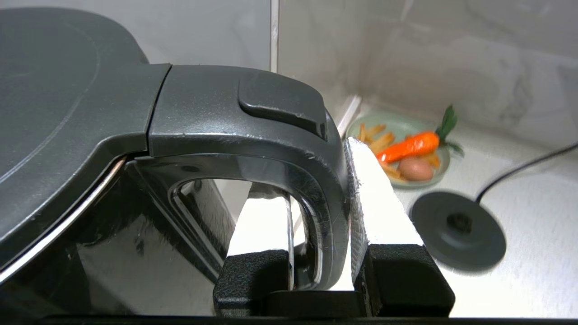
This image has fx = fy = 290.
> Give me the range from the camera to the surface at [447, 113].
Roughly 55.1 cm from the viewpoint.
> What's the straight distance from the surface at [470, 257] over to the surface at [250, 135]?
Somewhere around 44.5 cm.
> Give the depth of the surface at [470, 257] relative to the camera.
About 40.8 cm from the camera.
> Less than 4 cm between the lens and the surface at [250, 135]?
No
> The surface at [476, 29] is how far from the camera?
That's 47.3 cm.
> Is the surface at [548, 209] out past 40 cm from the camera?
Yes
